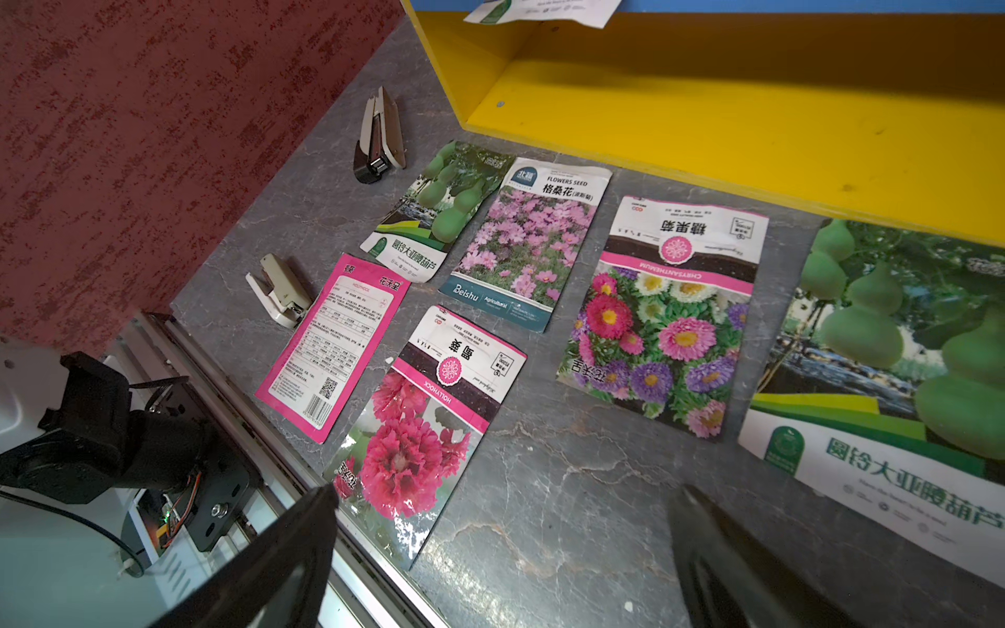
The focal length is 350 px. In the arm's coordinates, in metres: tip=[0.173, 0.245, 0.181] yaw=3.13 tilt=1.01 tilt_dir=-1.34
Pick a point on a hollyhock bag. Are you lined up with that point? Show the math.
Hollyhock bag: pixel (410, 443)
Where the gripper would land if lowered vertically: (587, 514)
Offset right in the picture ≈ -0.142 m
Offset up in the picture ≈ 0.046 m
Picture right, in the arm's axes = (cos(yaw), sin(yaw)) = (cos(3.13), sin(3.13)) = (-1.000, 0.012)
Picture up, in the arm's axes = (-sin(yaw), cos(yaw)) = (-0.012, -1.000)
Move = offset right × picture right + offset up × picture up = -0.142 × (-1.000, 0.012) + 0.046 × (-0.012, -1.000) = (0.141, -0.048) m
Goal = tip + move = (0.173, 0.245) + (0.141, -0.048) = (0.314, 0.197) m
Distance to move = √(0.141² + (-0.048)²) = 0.149 m
Lined up (within 0.02 m)? 0.149 ≥ 0.02, so no
